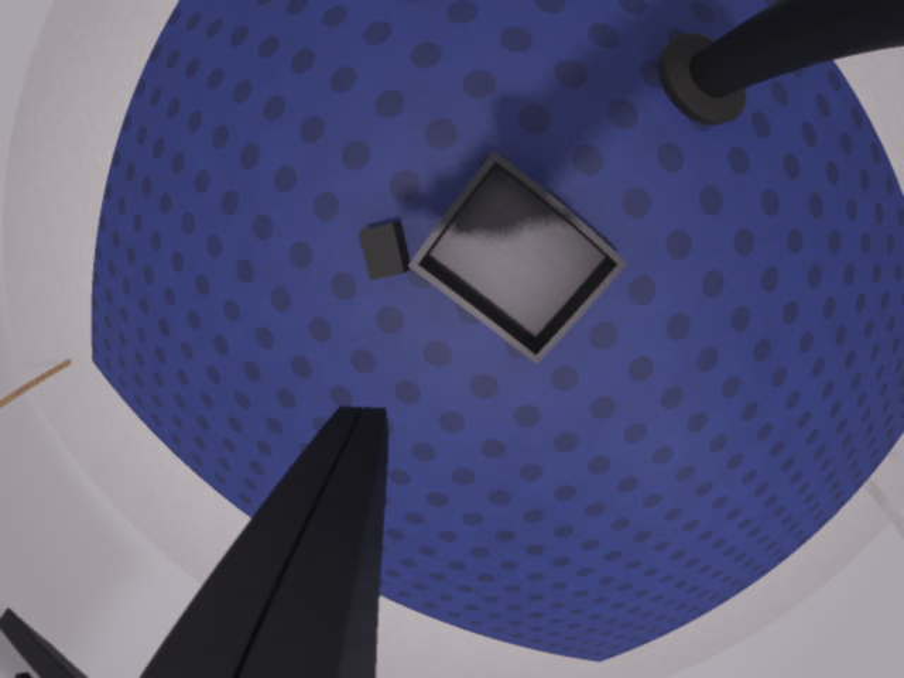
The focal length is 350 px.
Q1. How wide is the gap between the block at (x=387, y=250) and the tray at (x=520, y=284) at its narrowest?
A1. 0.3 inches

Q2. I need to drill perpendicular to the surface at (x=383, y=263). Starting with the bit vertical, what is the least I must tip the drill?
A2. 0°

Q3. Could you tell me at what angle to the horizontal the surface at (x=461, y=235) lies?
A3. 0°

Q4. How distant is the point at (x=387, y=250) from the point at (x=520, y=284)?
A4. 4.6 inches

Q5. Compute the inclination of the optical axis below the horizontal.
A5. 67°

